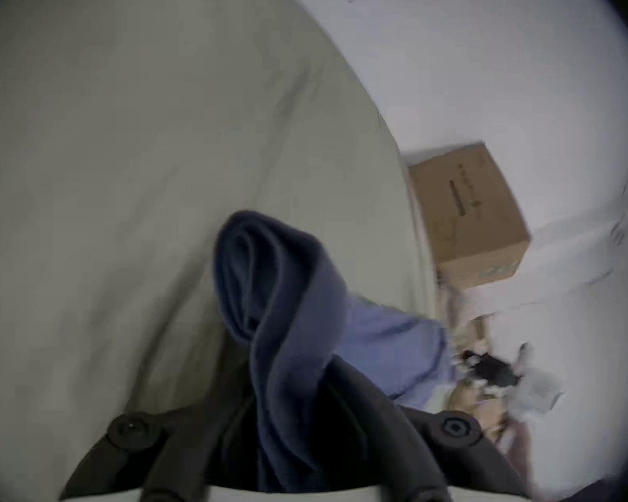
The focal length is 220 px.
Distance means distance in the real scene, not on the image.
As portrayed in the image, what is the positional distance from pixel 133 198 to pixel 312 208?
0.12 meters

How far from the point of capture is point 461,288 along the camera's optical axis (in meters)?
1.15

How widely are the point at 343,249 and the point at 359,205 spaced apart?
0.08 metres

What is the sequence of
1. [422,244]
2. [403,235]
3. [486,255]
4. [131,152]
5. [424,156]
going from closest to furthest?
[131,152] < [403,235] < [422,244] < [486,255] < [424,156]

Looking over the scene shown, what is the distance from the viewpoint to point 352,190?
0.810 ft

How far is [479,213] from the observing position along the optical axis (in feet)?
2.75

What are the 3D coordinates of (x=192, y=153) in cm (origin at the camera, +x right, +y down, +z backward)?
(-5.5, -4.5, -8.7)

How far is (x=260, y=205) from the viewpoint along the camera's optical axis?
4.72 inches

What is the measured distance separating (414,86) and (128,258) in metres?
1.08

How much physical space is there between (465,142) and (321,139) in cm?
119.5

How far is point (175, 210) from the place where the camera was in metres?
0.08

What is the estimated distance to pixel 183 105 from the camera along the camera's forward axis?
8.4 centimetres

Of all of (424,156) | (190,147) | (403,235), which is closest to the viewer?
(190,147)

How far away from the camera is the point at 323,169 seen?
196mm

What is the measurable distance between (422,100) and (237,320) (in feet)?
3.63

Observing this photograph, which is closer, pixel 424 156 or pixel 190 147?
pixel 190 147

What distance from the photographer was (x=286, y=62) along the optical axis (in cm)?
19.2

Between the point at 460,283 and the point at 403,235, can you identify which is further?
the point at 460,283

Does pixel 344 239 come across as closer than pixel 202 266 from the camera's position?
No

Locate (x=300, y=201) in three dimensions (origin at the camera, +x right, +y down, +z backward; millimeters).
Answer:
(-9, -34, -155)

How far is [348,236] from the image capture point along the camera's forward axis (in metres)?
0.21

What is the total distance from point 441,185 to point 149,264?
1.23 metres

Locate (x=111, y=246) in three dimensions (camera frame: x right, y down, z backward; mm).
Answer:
(-68, -1, -54)
